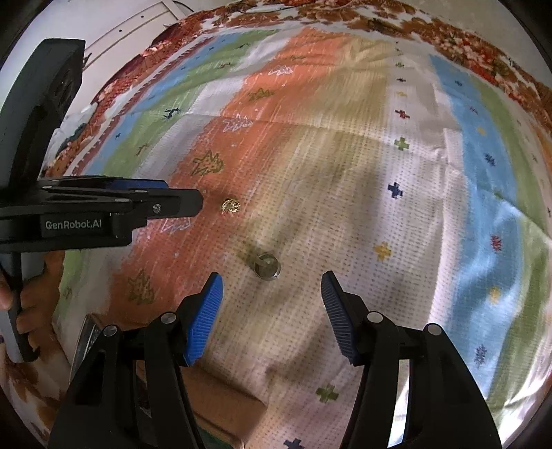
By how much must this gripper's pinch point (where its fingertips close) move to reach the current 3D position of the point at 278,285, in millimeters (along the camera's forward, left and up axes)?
(28, -1, -8)

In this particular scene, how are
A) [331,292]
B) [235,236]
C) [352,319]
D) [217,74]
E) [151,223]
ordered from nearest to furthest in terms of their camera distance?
1. [352,319]
2. [331,292]
3. [235,236]
4. [151,223]
5. [217,74]

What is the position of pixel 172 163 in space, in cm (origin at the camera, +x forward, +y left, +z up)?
(23.0, 12.6, 7.6)

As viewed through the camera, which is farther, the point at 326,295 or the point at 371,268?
the point at 371,268

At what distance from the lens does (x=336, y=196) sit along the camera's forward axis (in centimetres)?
17.6

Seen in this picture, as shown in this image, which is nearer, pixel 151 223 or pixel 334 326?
pixel 334 326

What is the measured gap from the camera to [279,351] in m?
0.138

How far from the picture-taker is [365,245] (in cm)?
15.7

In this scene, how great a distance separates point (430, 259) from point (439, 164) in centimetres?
10.4

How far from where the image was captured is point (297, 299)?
15.1cm

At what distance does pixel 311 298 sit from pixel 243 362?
7.2 centimetres

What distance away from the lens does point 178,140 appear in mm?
247

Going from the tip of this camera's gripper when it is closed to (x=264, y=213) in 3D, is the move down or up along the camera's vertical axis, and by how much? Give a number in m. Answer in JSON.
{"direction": "up", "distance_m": 0.047}

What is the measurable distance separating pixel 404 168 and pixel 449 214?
63 millimetres

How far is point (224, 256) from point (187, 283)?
43 mm

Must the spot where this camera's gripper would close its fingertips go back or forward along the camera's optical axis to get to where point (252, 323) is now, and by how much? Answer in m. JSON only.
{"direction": "forward", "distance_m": 0.019}

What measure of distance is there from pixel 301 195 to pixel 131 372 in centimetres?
17.2

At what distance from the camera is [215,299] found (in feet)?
0.341

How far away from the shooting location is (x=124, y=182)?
0.140 metres

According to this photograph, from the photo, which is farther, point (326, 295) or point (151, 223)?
point (151, 223)

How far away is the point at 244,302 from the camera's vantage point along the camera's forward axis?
0.512 feet

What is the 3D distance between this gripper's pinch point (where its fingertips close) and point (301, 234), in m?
0.053

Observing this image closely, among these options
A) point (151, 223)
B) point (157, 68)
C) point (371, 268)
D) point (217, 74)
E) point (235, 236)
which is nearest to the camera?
point (371, 268)

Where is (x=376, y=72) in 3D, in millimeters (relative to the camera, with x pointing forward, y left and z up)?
(246, -162, 247)

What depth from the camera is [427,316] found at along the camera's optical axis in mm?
122

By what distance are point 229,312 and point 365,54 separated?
1.496 ft

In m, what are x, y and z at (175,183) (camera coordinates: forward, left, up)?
(0.215, 0.111, 0.048)
